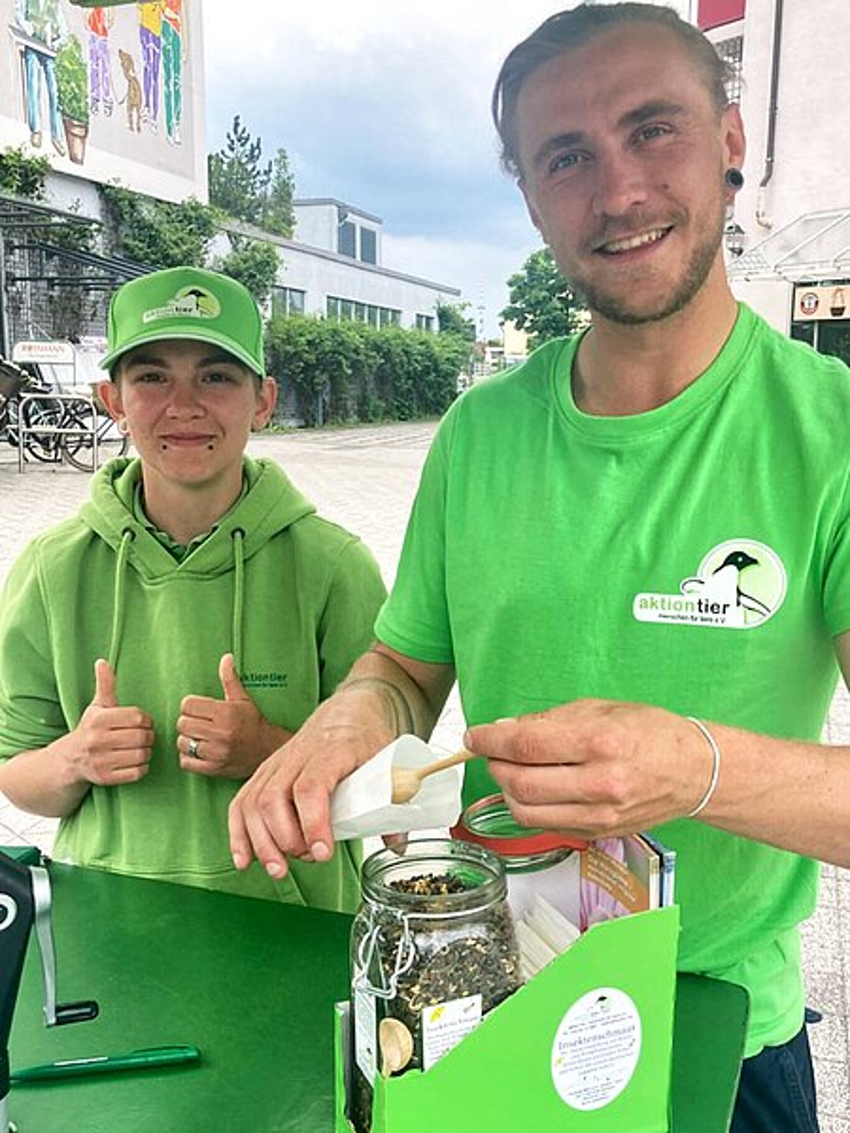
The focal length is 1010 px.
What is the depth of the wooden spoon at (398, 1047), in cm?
57.4
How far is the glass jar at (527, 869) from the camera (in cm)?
75.2
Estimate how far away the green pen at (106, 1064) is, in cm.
85.6
